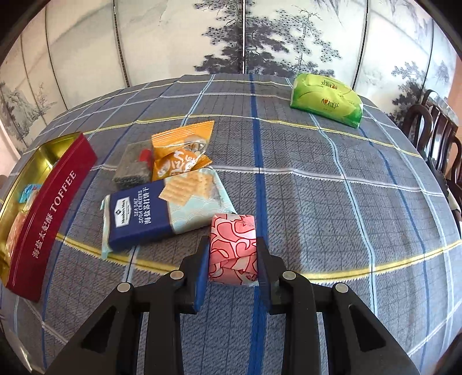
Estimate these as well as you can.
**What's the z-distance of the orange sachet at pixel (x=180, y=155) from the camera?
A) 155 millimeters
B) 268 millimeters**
A) 155 millimeters

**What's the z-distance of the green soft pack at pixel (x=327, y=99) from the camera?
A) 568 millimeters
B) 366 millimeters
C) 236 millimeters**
C) 236 millimeters

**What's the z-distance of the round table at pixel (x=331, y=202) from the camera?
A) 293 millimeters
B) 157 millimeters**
B) 157 millimeters

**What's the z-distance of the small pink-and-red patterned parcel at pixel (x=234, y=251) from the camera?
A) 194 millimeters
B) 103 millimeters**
B) 103 millimeters

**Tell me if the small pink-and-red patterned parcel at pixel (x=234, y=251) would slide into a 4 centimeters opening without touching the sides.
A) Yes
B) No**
A) Yes

